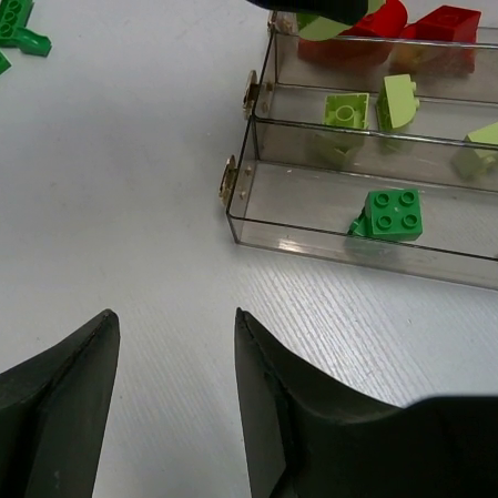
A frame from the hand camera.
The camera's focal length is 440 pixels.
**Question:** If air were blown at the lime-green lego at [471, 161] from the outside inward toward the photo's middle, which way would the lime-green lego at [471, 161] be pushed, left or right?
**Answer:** left

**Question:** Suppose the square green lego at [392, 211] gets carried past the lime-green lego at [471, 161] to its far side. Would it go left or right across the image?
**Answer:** right

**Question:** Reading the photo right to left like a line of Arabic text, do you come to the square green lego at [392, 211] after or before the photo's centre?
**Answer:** before

